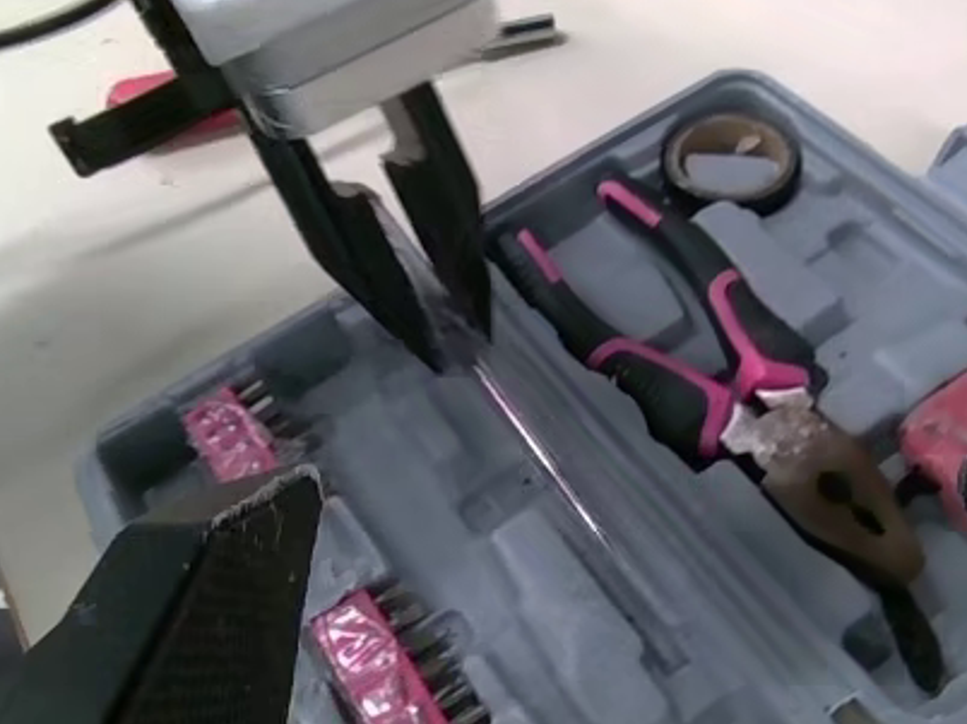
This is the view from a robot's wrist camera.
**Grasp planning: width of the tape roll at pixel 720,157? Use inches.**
about 1.7 inches

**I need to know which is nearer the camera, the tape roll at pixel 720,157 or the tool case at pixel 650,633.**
the tool case

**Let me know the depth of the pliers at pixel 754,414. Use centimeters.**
about 25.2 centimeters

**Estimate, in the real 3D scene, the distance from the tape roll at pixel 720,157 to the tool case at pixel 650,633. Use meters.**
about 0.167 meters

